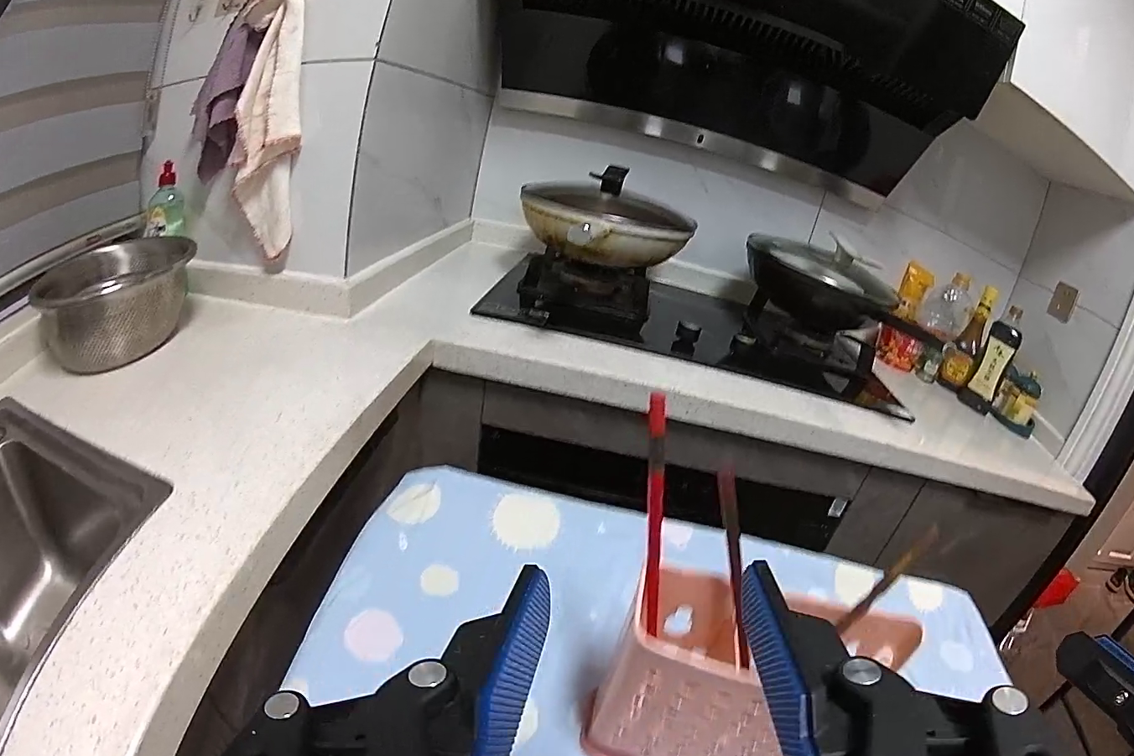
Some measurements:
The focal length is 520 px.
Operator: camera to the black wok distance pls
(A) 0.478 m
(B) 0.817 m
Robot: B
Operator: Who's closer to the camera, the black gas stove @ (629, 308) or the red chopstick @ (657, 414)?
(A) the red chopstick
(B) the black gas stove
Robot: A
